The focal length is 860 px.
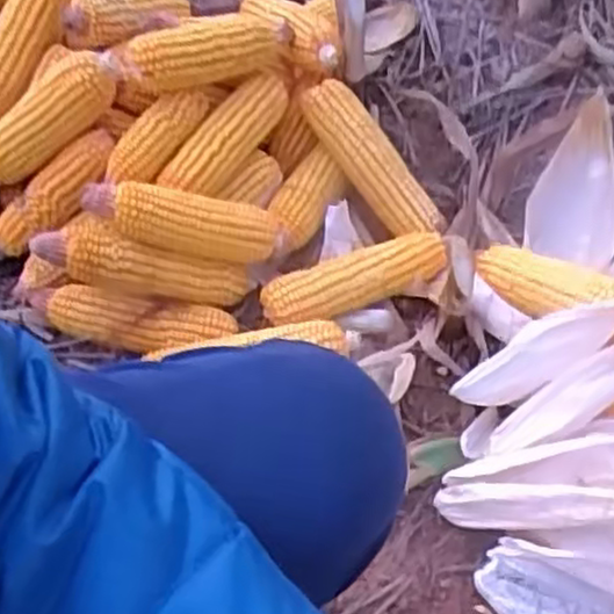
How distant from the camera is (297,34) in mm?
961

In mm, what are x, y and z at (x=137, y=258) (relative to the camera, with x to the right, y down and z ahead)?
(-158, -44, 842)

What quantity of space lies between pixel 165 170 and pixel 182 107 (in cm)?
6.7

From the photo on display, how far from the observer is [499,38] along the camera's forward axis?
112.2 centimetres

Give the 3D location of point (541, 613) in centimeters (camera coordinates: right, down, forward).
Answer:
(20.0, 26.2, 69.9)

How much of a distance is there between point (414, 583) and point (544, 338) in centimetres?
24.1

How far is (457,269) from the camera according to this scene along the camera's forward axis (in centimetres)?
79.6

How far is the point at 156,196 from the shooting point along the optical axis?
82.6cm

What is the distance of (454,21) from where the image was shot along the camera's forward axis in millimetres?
1128

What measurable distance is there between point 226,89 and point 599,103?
38.4 cm

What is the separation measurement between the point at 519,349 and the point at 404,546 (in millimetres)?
204

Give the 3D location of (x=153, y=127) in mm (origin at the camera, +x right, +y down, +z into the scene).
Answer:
(-150, -177, 900)

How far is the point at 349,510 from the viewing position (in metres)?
0.40

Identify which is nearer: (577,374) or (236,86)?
(577,374)

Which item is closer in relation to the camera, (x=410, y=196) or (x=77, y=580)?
(x=77, y=580)

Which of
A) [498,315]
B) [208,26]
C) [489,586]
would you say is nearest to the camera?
[489,586]

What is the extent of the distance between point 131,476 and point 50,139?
660 millimetres

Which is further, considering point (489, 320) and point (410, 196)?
point (410, 196)

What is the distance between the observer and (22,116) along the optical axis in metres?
0.91

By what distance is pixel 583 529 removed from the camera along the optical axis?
0.68 m

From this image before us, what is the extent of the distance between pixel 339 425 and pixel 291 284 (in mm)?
479

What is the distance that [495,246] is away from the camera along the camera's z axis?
0.89m

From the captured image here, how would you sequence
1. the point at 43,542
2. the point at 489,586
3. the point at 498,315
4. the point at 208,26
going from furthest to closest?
the point at 208,26 → the point at 498,315 → the point at 489,586 → the point at 43,542
